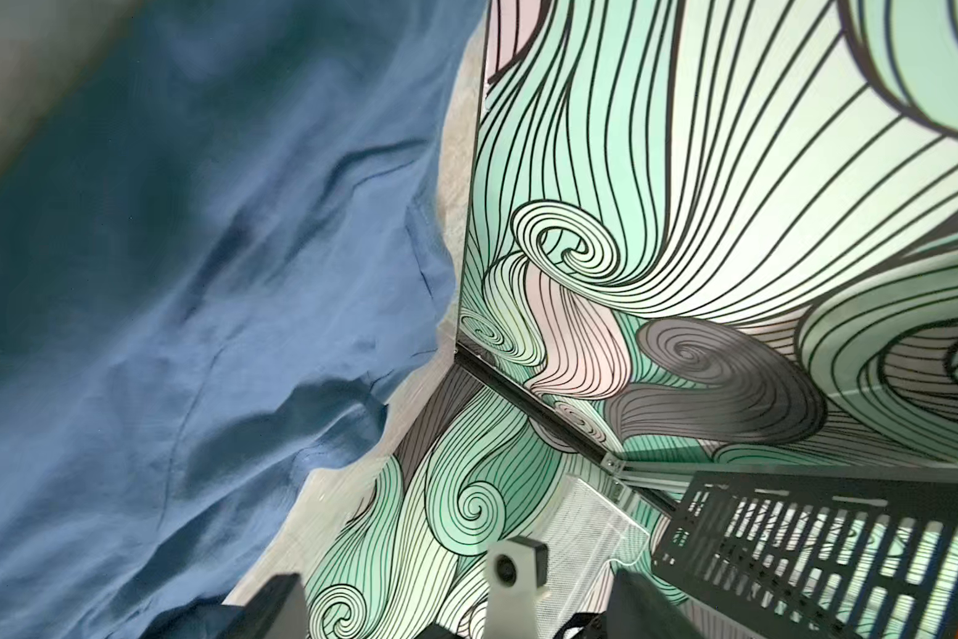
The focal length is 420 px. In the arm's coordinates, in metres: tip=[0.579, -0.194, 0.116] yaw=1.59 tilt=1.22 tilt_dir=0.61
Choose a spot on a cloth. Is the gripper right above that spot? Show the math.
Cloth: pixel (156, 337)
Going straight down, the gripper lands at: (125, 340)
Error right in the picture ≈ 0.003 m
Error up in the picture ≈ -0.009 m
Picture right, in the arm's axes = (cos(yaw), sin(yaw)) = (cos(1.59), sin(1.59)) = (-0.019, 1.000)
Picture up, in the arm's axes = (-sin(yaw), cos(yaw)) = (-1.000, -0.019)
Move = error right · picture right + error up · picture up = 0.003 · (-0.019, 1.000) + (-0.009) · (-1.000, -0.019) = (0.009, 0.003) m
Target = tip + move = (0.579, -0.194) + (0.009, 0.003) = (0.588, -0.191) m
Distance to move = √(0.009² + 0.003²) = 0.009 m
Lined up (within 0.02 m)? 0.009 < 0.02, so yes
